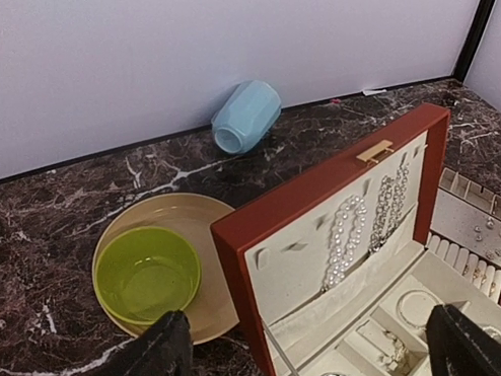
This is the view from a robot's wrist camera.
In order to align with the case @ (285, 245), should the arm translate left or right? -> Left.
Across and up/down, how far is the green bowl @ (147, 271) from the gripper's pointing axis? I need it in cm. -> Left: 17.6 cm, down: 18.0 cm.
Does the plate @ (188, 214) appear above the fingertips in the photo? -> Yes.
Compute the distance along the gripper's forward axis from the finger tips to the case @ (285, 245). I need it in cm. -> 10.8 cm.
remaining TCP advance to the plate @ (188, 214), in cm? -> 28.5 cm.
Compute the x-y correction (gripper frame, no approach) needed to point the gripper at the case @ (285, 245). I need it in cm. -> Left: 1.4 cm, down: 5.9 cm.
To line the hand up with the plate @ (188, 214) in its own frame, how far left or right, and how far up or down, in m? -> Left: 0.149 m, down: 0.163 m.
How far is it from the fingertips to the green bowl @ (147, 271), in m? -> 0.318 m.
